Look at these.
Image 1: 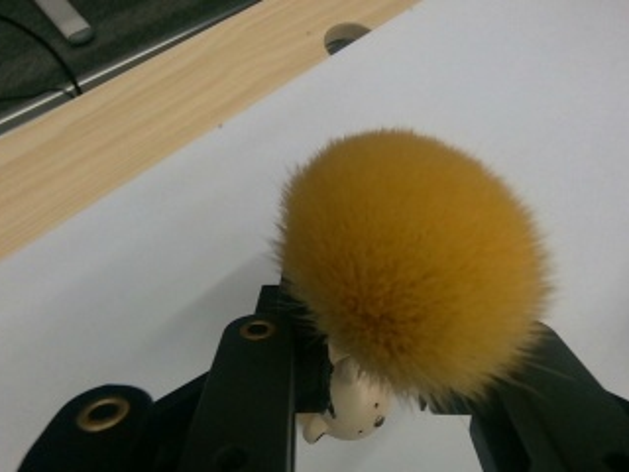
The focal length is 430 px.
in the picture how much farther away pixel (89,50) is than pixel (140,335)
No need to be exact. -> approximately 894 millimeters
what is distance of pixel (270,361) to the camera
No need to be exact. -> approximately 72 millimeters
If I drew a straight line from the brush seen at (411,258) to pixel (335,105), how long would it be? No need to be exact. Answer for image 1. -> approximately 270 millimeters
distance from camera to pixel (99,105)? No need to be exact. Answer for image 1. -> approximately 320 millimeters
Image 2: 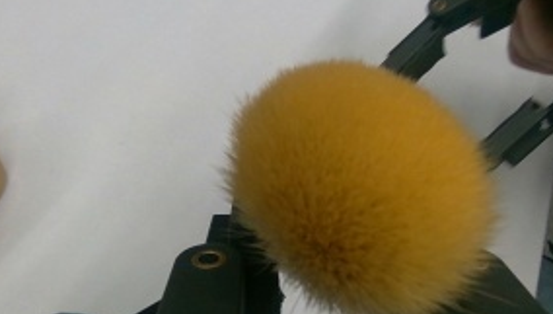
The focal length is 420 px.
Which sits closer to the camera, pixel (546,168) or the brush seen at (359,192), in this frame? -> the brush seen at (359,192)
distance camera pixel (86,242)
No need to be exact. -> approximately 243 millimeters
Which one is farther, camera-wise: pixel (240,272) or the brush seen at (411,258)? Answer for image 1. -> pixel (240,272)
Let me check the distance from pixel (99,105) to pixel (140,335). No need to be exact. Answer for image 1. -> approximately 183 millimeters
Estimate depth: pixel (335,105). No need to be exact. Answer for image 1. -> approximately 313 millimeters
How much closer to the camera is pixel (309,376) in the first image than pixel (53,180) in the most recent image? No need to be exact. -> 180 millimeters
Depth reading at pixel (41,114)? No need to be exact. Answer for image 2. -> approximately 286 millimeters
